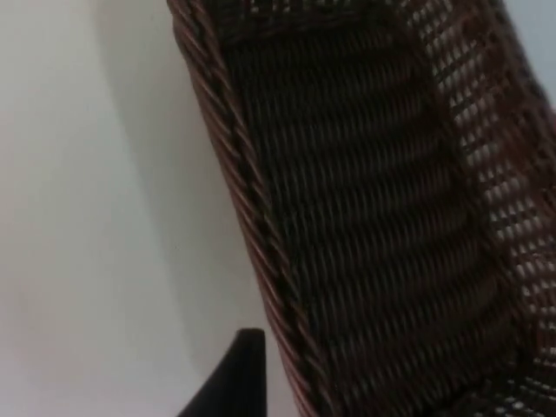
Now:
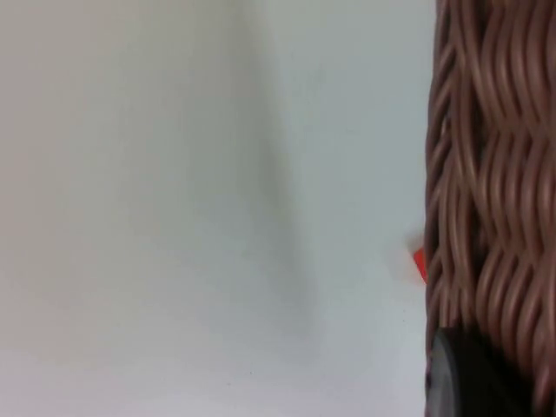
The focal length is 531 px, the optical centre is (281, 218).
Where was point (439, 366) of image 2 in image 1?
on the gripper
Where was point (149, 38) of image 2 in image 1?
out of view
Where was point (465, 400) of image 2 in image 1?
on the gripper
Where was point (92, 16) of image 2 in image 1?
out of view
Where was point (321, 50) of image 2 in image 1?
out of view
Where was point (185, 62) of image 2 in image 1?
out of view
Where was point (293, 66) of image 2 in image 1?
out of view
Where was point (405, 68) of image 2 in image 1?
out of view
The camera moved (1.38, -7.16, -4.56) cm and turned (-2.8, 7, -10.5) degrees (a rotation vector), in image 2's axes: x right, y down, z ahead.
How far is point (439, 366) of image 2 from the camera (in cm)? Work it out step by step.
Same point in image 1: it moves with the camera, so can't triangulate
Estimated depth ≈ 12.2 cm
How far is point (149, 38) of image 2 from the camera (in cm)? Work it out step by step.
Same point in image 1: out of view, so can't triangulate
Estimated depth ≈ 34.7 cm
